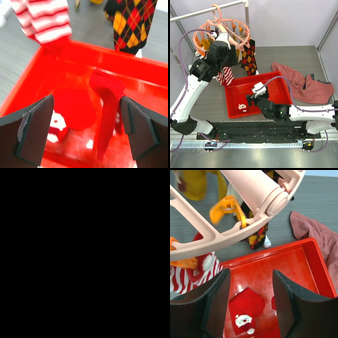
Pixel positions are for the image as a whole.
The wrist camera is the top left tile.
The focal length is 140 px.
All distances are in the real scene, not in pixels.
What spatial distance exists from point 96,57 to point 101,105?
0.428ft

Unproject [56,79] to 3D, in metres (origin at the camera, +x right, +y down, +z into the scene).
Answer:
(-0.080, -0.014, 0.401)

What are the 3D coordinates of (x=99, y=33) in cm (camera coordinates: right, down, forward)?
(5.8, -18.5, 49.8)

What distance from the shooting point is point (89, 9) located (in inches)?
22.34

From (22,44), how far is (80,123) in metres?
0.337

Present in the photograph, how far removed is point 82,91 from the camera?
0.369 m

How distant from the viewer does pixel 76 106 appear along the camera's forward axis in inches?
13.60

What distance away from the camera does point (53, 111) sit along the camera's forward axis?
34.4 cm

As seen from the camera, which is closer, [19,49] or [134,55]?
[134,55]

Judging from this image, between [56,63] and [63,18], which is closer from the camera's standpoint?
[63,18]

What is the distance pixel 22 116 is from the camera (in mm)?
87

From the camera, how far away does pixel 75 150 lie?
1.013 ft

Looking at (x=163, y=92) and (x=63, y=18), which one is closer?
(x=63, y=18)

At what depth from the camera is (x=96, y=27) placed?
0.515m

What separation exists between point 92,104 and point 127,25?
211mm

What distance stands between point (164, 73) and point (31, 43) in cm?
42.7

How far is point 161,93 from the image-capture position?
0.373 meters
